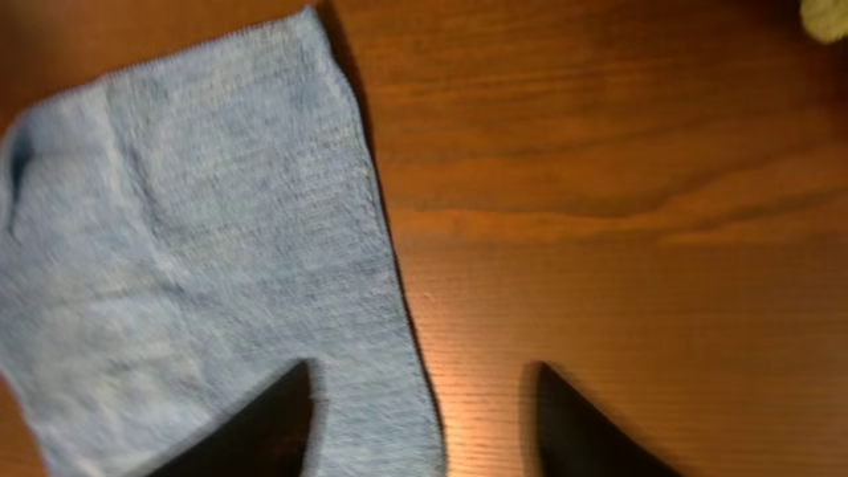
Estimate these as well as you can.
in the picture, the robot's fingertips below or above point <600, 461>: Above.
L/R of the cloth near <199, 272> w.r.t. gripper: Left.
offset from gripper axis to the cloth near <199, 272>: Left: 14.0 centimetres, then down: 6.1 centimetres.
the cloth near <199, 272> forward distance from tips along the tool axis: 16.2 centimetres.
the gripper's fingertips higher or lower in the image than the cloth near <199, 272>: Lower.
